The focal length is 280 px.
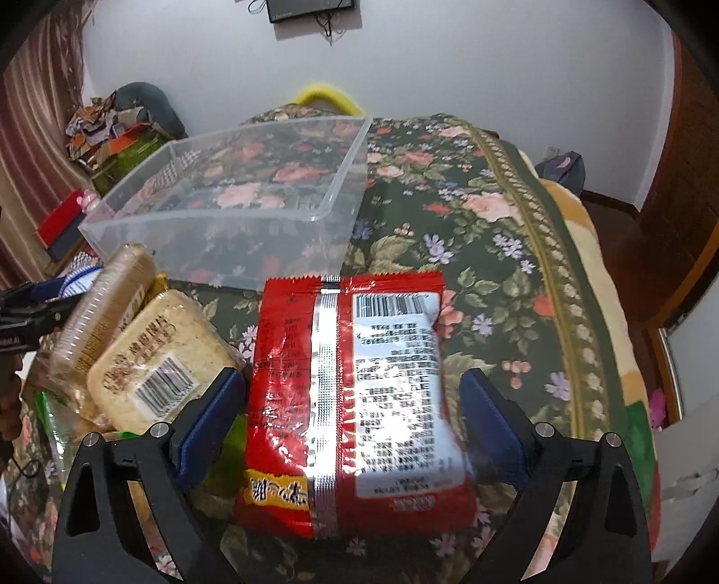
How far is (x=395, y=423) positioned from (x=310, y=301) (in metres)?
0.064

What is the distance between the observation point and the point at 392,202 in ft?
0.795

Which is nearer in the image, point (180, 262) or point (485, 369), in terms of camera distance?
point (485, 369)

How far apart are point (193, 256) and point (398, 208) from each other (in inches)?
6.81

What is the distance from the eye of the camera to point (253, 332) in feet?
0.536

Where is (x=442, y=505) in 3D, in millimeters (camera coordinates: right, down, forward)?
(32, 72, 73)

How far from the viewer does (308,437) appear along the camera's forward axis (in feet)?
0.288

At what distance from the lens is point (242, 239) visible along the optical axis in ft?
0.476

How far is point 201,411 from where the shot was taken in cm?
7.5

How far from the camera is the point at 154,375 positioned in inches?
3.99

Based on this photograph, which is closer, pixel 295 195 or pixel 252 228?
pixel 252 228

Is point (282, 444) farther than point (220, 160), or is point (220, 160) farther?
point (220, 160)

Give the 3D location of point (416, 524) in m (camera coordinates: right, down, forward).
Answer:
(0.023, 0.078, 0.071)

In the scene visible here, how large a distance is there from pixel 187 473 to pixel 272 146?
279 millimetres

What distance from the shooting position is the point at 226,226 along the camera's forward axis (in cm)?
13.8

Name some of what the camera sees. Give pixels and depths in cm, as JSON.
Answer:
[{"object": "red snack packet", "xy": [355, 395], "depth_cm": 9.4}, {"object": "floral bedspread", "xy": [494, 234], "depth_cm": 20.3}, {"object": "pale cracker pack", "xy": [157, 360], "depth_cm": 10.3}]

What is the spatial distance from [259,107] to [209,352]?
1.526 meters

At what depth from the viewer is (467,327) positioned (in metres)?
0.156
